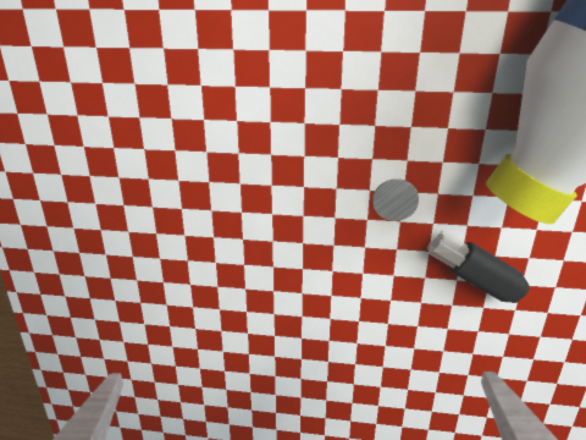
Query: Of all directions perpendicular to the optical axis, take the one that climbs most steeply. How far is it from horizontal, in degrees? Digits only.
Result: 28
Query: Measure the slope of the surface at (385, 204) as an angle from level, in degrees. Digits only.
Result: 0
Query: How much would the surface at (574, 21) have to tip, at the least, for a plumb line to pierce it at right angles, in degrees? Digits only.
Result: 74
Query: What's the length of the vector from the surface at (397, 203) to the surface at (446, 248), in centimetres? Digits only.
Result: 3.1
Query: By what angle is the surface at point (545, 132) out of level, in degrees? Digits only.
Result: 54
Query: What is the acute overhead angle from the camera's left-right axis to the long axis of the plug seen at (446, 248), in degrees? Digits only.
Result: 30
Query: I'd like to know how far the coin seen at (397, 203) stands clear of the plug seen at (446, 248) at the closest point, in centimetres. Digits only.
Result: 1.6
